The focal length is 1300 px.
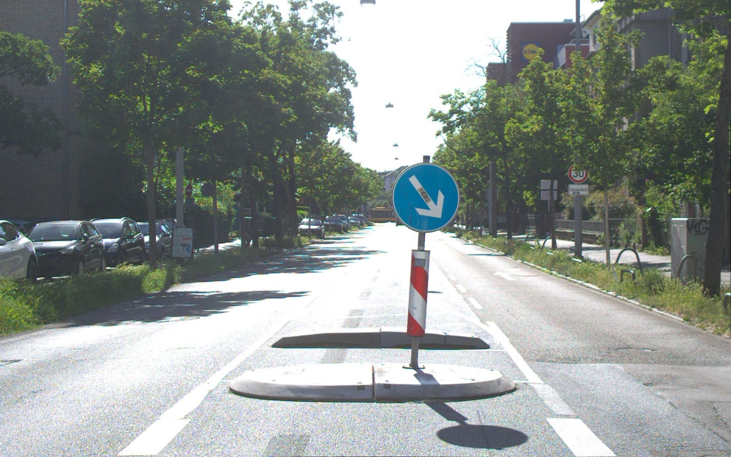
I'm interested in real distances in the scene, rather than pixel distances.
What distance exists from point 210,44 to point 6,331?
14.5 metres

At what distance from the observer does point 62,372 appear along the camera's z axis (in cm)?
1303

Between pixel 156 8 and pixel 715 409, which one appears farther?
pixel 156 8

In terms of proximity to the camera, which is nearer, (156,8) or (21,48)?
(156,8)

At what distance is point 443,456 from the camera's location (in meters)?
8.41

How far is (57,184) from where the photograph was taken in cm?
6750

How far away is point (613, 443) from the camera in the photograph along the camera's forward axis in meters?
8.68

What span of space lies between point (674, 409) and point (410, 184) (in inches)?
114

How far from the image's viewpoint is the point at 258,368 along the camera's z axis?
1313 cm

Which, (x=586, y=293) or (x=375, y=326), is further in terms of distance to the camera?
(x=586, y=293)

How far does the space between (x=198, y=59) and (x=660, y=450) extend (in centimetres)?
2484

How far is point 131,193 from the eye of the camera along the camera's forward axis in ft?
224

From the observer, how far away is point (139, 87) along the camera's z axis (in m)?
30.8

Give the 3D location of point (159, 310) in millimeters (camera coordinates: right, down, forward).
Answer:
(-3554, 1507, 22771)

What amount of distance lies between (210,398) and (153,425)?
1.45 m

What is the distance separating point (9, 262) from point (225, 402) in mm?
17989

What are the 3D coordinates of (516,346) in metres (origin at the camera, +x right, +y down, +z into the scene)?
(1.85, 1.46, 15.72)

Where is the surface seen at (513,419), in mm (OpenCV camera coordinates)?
(1131, 1457, 9806)

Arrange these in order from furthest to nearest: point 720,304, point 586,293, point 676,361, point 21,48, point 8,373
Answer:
point 21,48 > point 586,293 > point 720,304 > point 676,361 > point 8,373

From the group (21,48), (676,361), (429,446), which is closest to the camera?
(429,446)

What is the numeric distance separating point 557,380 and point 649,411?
203cm

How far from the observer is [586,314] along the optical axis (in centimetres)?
2146

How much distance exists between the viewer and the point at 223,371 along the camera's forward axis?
42.3ft
